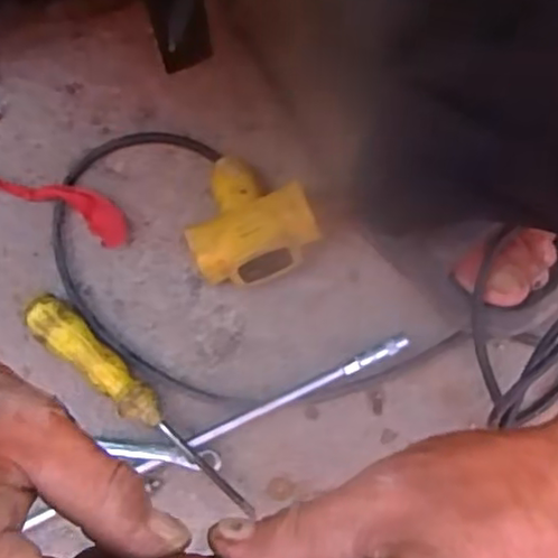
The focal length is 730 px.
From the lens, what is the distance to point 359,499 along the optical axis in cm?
21.2

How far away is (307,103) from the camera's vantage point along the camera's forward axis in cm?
55.6

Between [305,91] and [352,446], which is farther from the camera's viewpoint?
[305,91]

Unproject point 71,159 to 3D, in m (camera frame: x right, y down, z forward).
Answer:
(-0.153, -0.087, 0.545)

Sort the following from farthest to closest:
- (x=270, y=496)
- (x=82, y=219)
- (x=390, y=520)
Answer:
(x=82, y=219) → (x=270, y=496) → (x=390, y=520)

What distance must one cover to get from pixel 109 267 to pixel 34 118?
0.437ft

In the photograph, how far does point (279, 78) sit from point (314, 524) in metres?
0.411

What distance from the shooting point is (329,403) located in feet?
1.594

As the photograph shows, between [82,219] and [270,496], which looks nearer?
[270,496]

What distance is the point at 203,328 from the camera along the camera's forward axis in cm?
50.6

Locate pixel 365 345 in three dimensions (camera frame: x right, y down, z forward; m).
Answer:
(0.060, 0.046, 0.501)

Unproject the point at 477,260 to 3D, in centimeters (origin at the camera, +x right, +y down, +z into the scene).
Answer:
(13.0, -1.1, 48.4)

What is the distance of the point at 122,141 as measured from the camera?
1.816 feet

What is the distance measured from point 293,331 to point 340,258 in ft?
0.209

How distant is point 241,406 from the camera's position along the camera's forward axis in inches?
18.96

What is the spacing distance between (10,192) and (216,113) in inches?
6.34

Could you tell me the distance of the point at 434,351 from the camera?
496 mm

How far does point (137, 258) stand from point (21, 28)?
0.207 metres

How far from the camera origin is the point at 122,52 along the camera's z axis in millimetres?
572

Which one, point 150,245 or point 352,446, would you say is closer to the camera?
point 352,446

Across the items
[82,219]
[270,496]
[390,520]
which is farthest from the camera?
[82,219]

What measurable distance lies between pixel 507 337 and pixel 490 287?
4.8cm

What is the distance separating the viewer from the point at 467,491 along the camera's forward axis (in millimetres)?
198
